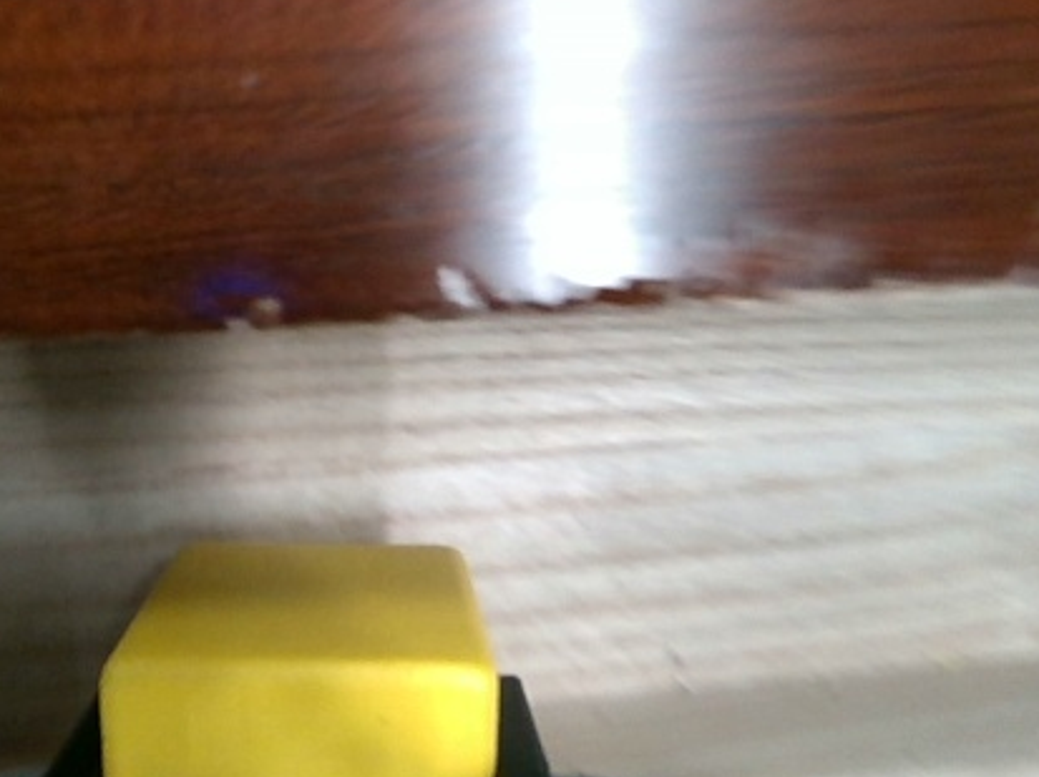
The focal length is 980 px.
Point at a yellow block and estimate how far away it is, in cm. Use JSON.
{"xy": [298, 695], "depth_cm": 12.1}
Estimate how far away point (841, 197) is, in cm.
10.6
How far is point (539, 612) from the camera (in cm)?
20.4
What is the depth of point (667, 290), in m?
0.106
